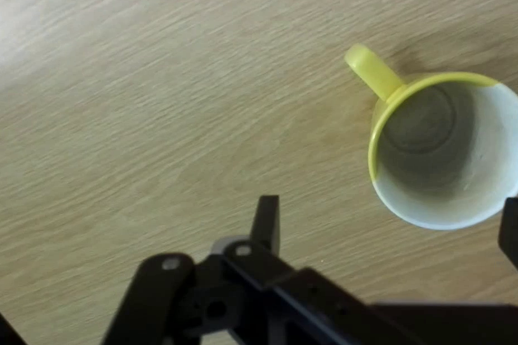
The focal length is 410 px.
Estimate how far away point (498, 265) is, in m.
0.38
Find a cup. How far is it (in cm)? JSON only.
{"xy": [454, 135], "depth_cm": 32.5}
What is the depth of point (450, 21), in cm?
31.4
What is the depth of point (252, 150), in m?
0.35
